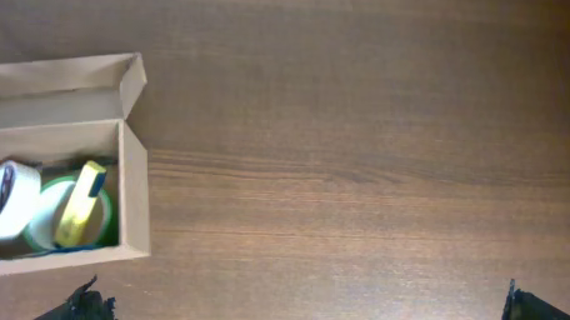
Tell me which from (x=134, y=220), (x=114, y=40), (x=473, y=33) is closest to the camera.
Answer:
(x=134, y=220)

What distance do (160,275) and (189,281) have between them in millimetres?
34

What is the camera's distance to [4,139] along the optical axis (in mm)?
445

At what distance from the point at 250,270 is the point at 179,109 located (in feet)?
0.76

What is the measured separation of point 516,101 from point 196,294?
53.1 cm

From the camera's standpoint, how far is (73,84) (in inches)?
20.45

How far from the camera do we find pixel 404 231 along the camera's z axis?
518mm

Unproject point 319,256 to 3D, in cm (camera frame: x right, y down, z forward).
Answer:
(4.4, 12.0, 50.1)

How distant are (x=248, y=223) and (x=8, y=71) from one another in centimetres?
33.8

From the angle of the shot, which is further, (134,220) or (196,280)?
(196,280)

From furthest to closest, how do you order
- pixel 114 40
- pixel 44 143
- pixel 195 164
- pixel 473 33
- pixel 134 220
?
1. pixel 473 33
2. pixel 114 40
3. pixel 195 164
4. pixel 44 143
5. pixel 134 220

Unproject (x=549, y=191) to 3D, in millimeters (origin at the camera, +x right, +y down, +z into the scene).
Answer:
(377, 46, 553)

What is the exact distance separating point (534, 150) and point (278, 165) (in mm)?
377

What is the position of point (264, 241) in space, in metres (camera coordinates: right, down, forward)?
(-0.024, 0.101, 0.502)

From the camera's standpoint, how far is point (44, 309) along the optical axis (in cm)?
46.3

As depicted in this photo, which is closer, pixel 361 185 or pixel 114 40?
pixel 361 185

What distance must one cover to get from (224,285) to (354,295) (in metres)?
0.16

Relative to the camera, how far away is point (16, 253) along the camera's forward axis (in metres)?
0.47

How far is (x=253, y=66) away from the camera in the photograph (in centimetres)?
58.0

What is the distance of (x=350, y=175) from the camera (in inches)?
21.17

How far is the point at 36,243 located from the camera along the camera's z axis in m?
0.45

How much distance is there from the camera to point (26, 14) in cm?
58.0

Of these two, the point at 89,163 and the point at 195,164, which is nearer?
the point at 89,163
